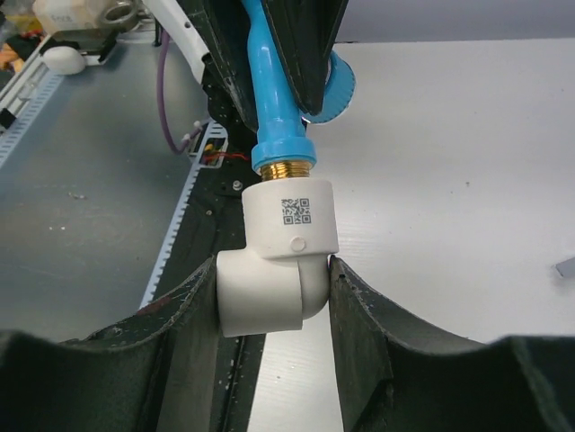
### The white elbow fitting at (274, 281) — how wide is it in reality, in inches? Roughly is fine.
About 2 inches.

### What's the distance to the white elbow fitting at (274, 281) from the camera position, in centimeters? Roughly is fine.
About 13 centimeters.

